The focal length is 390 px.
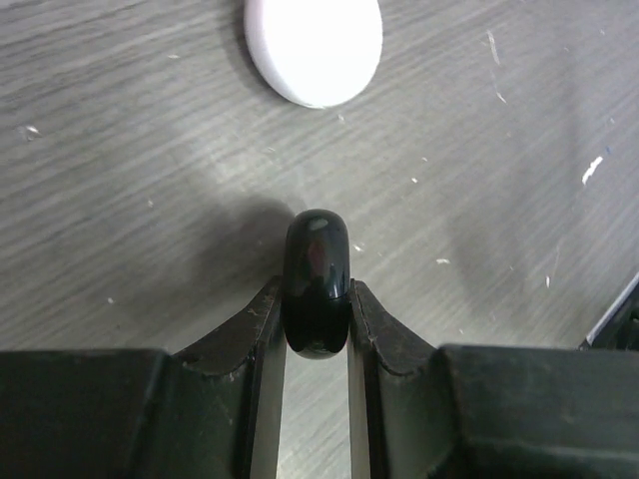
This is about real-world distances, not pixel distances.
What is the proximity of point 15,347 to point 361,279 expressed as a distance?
127mm

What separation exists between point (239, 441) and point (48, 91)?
101 millimetres

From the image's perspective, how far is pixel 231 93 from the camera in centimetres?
13.0

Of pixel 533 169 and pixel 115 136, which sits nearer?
pixel 115 136

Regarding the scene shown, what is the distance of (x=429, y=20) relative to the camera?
17.3cm

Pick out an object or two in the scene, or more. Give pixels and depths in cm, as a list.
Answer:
- black round charging case (318, 280): 11.2 cm

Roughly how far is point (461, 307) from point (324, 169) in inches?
5.00

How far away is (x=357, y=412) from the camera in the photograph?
0.100 meters

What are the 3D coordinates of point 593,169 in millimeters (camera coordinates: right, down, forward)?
(205, -54, 290)

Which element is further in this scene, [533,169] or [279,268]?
[533,169]

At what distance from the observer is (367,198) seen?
0.172 m

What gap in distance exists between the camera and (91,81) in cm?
10.8

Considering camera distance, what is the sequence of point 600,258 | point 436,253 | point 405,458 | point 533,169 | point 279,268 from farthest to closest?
point 600,258
point 533,169
point 436,253
point 279,268
point 405,458

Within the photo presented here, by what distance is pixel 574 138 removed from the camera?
0.868 ft

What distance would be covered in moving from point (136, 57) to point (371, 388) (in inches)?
4.34

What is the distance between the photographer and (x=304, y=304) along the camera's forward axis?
11.2cm

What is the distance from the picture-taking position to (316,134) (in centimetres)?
15.1

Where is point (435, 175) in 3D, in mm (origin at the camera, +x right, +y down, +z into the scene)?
(57, -33, 193)
